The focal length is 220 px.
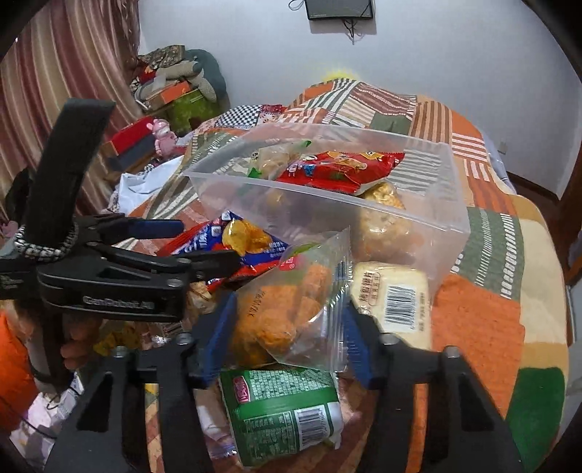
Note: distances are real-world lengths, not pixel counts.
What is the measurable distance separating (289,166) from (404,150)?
138 millimetres

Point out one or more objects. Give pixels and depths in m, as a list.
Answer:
- barcode (397, 302): 0.117 m
- green packet (284, 411): 0.082 m

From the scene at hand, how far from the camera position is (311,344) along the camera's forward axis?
99mm

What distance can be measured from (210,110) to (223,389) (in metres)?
1.795

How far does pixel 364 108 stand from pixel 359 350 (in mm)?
610

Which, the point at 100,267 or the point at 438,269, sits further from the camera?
the point at 438,269

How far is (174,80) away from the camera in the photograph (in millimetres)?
1212

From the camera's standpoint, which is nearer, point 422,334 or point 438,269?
point 422,334

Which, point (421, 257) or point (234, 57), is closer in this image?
point (421, 257)

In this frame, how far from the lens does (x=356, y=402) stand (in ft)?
0.338

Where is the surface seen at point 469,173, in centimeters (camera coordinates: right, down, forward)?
(37.9, -14.1, 32.8)

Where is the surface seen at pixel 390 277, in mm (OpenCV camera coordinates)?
(69, 23, 133)

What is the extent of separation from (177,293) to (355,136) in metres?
0.255

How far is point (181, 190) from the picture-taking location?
0.342 metres

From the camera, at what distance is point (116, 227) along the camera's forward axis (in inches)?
5.57

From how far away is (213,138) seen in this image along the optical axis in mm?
370

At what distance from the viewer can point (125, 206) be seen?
597 millimetres

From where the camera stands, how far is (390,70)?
0.984 metres
